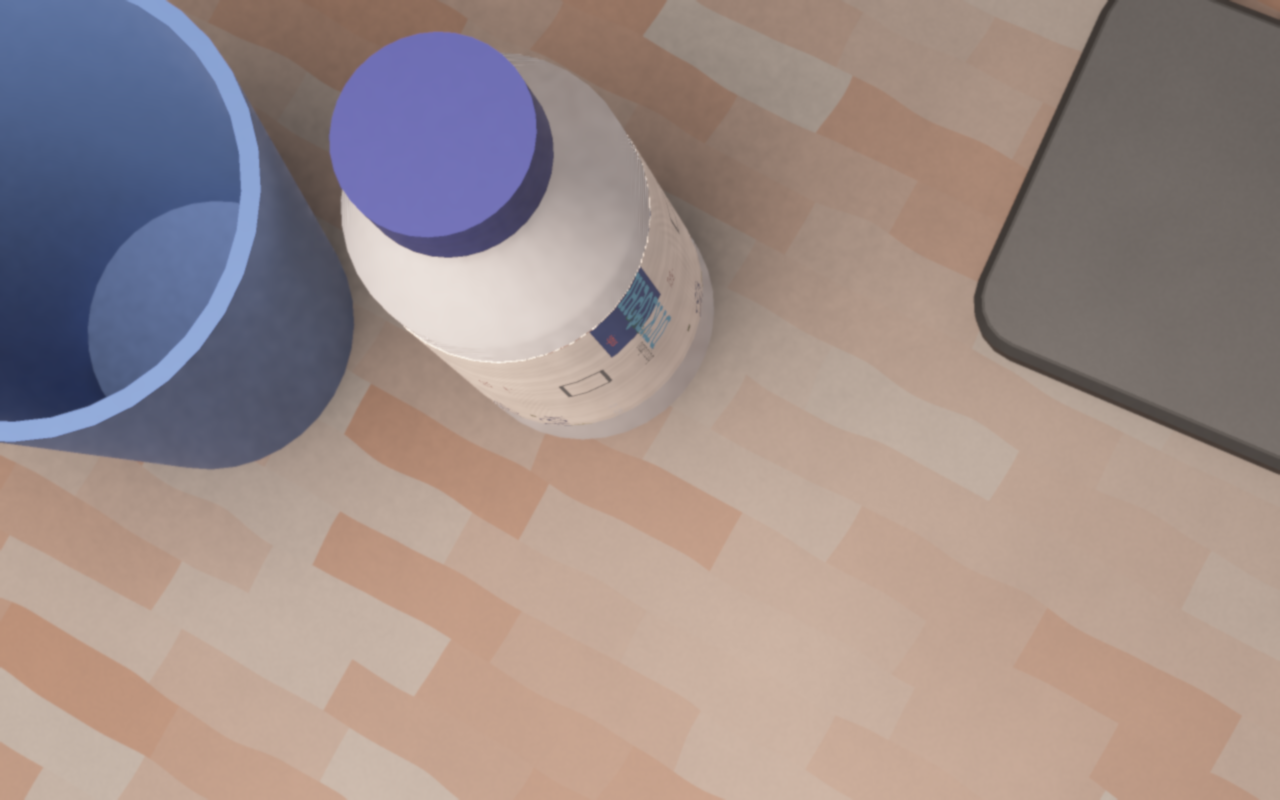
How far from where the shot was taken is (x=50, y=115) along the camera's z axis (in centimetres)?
50.3

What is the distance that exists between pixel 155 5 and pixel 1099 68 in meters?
0.169

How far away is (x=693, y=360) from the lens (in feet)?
1.726

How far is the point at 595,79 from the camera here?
0.546m

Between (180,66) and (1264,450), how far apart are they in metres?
0.193

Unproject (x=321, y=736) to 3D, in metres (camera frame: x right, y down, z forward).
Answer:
(-0.057, 0.060, 0.532)

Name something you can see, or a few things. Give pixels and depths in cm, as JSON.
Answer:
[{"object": "bottle", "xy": [519, 234], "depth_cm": 43.2}]

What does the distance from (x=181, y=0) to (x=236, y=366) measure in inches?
4.66

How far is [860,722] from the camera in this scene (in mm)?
517

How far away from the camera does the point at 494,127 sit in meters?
0.418

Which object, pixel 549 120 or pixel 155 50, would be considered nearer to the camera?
pixel 549 120

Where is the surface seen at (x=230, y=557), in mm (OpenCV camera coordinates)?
(-75, 29, 541)

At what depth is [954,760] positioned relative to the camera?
20.20 inches

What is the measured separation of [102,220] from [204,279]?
0.022m

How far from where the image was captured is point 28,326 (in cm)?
52.6

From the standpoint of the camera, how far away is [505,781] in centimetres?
52.5

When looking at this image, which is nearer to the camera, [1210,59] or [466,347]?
[466,347]

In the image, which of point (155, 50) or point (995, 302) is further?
point (995, 302)
